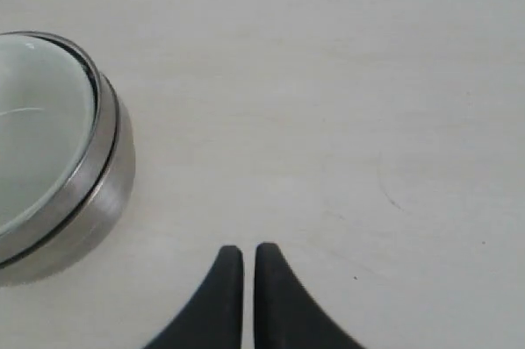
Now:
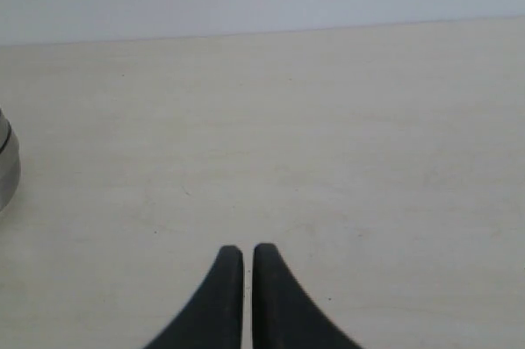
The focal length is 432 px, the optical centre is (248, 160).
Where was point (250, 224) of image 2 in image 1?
[522, 291]
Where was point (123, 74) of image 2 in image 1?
out of view
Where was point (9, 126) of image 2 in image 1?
[117, 98]
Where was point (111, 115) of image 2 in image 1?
[241, 35]
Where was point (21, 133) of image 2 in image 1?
[120, 65]
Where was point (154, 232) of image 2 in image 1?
[355, 286]
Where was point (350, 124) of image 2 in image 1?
out of view
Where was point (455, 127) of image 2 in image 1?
out of view
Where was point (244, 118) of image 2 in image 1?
[464, 52]
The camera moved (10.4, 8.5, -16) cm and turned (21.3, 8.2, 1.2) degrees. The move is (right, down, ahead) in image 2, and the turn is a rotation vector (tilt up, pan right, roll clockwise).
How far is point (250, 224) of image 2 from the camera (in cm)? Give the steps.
Same point in image 1: (522, 291)
Lens distortion: small
Without the rotation = (522, 291) rotated by (-21.3, -8.2, -1.2) degrees = (490, 471)
Disparity in y = 471 - 224 = 247 px
Pixels from centre = 471 - 160 = 311 px
Depth = (focal length · move down - pixels from centre · move ahead) / disparity = (432 · 8.5 - 311 · (-16)) / 247 = (3672 - (-4976)) / 247 = 8648 / 247 = 35.0 cm
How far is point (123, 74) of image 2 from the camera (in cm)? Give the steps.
Same point in image 1: out of view, so can't triangulate
Estimated depth ≈ 59.0 cm
